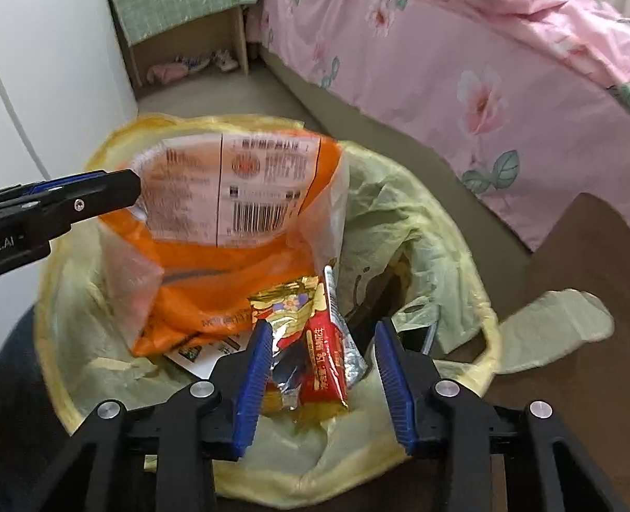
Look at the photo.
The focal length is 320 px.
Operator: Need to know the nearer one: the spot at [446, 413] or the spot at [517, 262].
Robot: The spot at [446, 413]
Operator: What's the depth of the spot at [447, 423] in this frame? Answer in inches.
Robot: 2.6 inches
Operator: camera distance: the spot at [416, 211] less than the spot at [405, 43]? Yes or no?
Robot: Yes
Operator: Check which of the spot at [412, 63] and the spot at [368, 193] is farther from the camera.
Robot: The spot at [412, 63]
